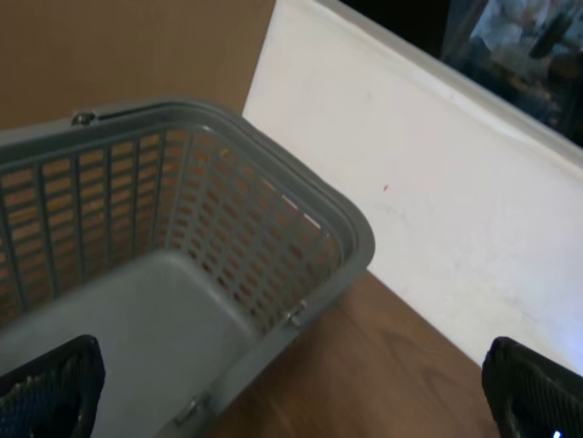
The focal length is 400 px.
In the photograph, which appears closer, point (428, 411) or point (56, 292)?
point (56, 292)

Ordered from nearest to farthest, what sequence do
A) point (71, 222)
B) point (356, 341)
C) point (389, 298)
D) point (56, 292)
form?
point (71, 222) → point (56, 292) → point (356, 341) → point (389, 298)

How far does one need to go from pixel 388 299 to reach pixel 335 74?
1.365 ft

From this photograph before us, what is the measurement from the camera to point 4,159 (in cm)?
29.8

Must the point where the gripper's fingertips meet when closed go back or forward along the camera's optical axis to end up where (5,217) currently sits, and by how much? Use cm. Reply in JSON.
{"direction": "forward", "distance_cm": 24.2}

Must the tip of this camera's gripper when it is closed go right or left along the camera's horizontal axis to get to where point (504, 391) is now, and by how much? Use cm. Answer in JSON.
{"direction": "right", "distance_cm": 4.9}

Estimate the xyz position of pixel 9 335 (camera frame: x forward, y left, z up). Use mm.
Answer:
(439, 319, -131)

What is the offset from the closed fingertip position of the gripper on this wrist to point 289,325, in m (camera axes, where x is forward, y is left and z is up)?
(0.190, 0.000, -0.043)

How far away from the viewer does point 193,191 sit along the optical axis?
531 mm

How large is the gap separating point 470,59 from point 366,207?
28.8cm

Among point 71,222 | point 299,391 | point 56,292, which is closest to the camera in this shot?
point 71,222

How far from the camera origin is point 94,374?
9.2 cm

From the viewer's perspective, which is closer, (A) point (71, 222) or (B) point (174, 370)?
(A) point (71, 222)

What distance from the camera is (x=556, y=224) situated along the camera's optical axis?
1.778 ft

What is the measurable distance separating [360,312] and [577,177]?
1.258 feet

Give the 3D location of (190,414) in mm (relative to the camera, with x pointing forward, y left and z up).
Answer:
(211, 55, -105)

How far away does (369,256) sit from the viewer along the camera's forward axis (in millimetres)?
363

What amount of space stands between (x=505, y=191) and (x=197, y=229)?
448mm

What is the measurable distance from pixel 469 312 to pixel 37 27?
0.722m

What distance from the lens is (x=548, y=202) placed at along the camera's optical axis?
53.8 cm

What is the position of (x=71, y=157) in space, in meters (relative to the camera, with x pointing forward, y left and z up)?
(0.349, 0.197, 0.055)

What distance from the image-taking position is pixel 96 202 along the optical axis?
0.447 meters

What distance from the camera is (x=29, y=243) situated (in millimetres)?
397

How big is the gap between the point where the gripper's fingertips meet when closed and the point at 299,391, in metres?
0.506

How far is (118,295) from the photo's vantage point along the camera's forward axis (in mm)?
528

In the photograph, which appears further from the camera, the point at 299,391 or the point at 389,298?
the point at 389,298

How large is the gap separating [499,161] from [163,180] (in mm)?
461
